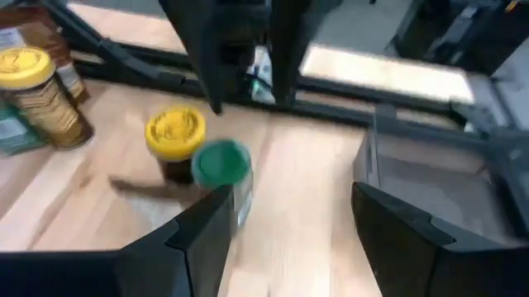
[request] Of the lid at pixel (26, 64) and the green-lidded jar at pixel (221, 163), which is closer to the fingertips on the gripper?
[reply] the green-lidded jar
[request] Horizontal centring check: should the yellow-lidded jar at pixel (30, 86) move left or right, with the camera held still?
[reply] right
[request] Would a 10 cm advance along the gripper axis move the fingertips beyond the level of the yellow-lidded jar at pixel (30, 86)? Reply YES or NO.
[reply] NO
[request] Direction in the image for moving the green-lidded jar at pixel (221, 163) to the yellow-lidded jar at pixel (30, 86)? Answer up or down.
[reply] up
